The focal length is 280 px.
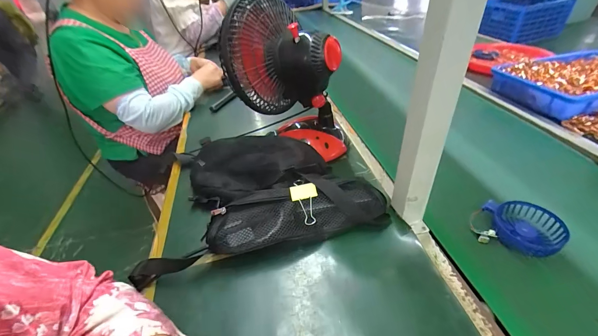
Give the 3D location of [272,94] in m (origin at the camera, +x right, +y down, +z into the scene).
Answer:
(-0.049, -0.138, 0.529)

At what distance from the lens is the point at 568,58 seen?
0.830m

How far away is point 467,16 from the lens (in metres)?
0.270

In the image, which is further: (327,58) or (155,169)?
(155,169)

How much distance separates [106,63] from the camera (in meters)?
0.709

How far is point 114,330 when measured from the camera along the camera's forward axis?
255mm

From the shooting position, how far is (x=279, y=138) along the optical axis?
0.533m

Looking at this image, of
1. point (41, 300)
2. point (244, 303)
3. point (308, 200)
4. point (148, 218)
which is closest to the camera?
point (41, 300)

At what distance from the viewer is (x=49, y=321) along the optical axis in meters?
0.245

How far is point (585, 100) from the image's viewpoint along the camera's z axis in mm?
609

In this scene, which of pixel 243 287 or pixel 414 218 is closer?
pixel 243 287

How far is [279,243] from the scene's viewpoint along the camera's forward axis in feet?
1.391

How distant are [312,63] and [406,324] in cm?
40.0

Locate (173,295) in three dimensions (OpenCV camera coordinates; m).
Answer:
(-0.179, 0.182, 0.403)

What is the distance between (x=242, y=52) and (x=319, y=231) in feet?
1.042

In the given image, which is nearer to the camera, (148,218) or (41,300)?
(41,300)

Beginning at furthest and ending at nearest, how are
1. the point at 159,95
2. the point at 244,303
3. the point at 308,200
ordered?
the point at 159,95, the point at 308,200, the point at 244,303

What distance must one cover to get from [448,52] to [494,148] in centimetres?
46.7

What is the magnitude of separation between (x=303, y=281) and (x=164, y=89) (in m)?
0.723

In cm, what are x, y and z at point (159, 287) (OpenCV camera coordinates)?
(-20.4, 17.4, 41.4)

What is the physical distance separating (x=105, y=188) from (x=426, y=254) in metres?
1.991

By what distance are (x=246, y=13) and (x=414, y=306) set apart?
485 millimetres

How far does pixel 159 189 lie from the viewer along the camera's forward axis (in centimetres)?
98.7
